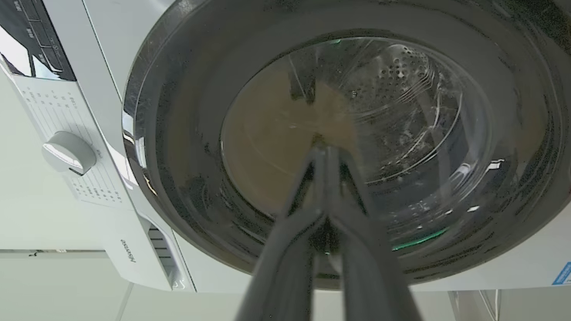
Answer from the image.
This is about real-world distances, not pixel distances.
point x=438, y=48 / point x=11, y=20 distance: 16 inches
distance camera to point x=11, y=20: 15 inches
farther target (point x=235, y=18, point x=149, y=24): Point x=149, y=24
